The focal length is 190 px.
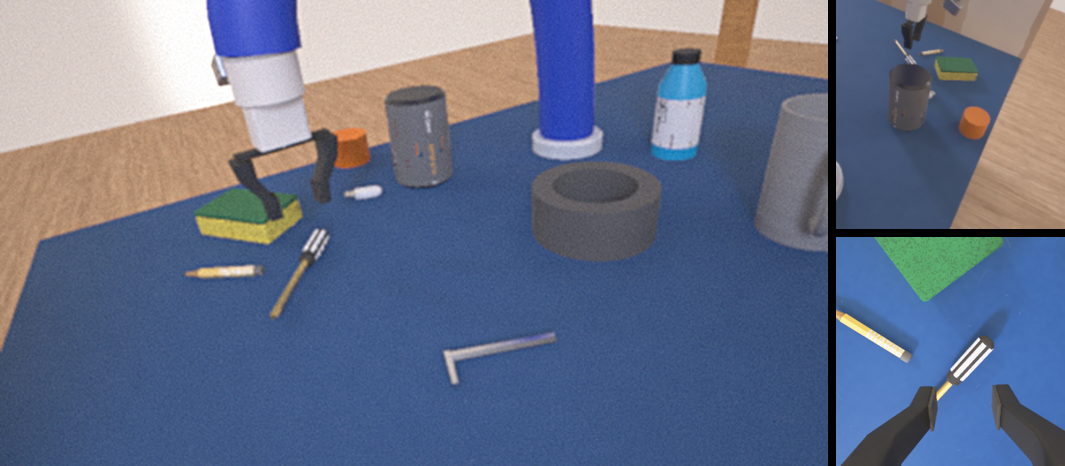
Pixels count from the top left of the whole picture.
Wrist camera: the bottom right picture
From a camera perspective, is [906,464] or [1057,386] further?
[906,464]

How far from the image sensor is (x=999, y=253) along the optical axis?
0.15m

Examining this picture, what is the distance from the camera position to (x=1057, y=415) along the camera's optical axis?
0.20m

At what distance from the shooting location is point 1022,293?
157mm

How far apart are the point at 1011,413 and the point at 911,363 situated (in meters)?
0.11

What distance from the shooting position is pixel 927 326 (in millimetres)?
172

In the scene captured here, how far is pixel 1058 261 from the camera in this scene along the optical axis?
14.6 centimetres

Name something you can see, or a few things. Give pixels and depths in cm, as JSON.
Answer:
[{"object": "pencil", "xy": [870, 334], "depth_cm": 16.9}, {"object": "screwdriver", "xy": [967, 363], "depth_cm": 16.6}]

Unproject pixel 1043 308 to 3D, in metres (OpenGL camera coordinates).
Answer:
(0.080, 0.036, -0.161)

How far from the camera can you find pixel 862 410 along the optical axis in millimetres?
212

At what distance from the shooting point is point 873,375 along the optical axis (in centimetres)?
19.5

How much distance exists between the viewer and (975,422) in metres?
0.21

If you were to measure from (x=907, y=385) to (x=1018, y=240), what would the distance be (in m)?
0.16

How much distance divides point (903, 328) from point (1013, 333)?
9.9 centimetres

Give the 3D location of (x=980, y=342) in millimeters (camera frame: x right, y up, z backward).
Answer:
(25, 7, -161)

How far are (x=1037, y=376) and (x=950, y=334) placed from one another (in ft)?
0.31
